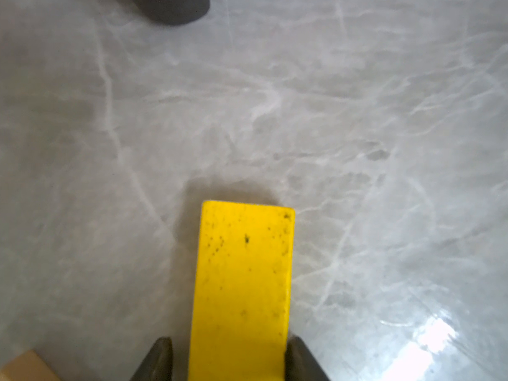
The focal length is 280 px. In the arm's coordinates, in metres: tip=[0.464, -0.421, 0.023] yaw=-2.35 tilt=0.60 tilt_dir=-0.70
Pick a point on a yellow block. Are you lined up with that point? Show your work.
Yellow block: pixel (241, 308)
Spot straight below the gripper: (227, 355)
Error right in the picture ≈ 0.006 m
Error up in the picture ≈ 0.017 m
Picture right, in the arm's axes = (cos(yaw), sin(yaw)) = (cos(-2.35), sin(-2.35)) = (-0.703, -0.711)
Picture up, in the arm's axes = (-sin(yaw), cos(yaw)) = (0.711, -0.703)
Move = error right · picture right + error up · picture up = 0.006 · (-0.703, -0.711) + 0.017 · (0.711, -0.703) = (0.008, -0.016) m
New position = tip + move = (0.464, -0.421) + (0.008, -0.016) = (0.472, -0.437) m
Distance to move = √(0.008² + (-0.016)²) = 0.018 m
Lined up (within 0.02 m)? 0.018 < 0.02, so yes
